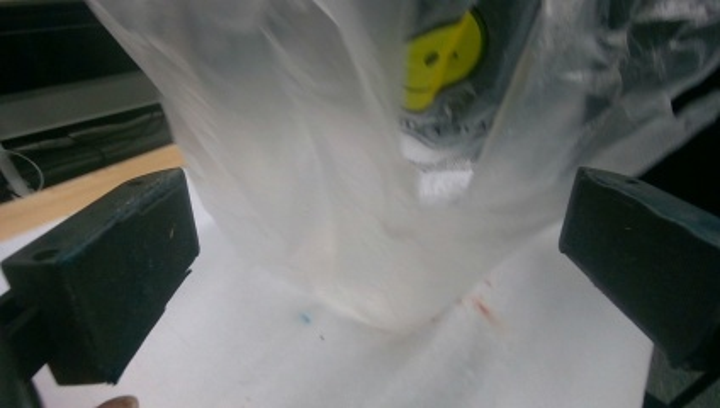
Need the farther of the surface at column 219, row 305 and the surface at column 28, row 186 from the camera. Format: JSON
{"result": "surface at column 28, row 186"}

distance from camera to the surface at column 522, row 335? Use mm. Format: JSON
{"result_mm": 296}

Which is closer to the camera if you compare the surface at column 162, row 249 and the surface at column 576, row 328? Format: JSON
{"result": "surface at column 162, row 249"}

The surface at column 600, row 308 further away than the surface at column 233, row 356? Format: JSON
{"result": true}

Not the pixel distance, the real one: how far is the surface at column 233, row 356 from the surface at column 162, row 249? Use mm. Format: JSON
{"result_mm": 225}

Please give distance of the surface at column 522, row 335 from the surface at column 576, row 328. Use mm. Format: JSON
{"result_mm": 50}

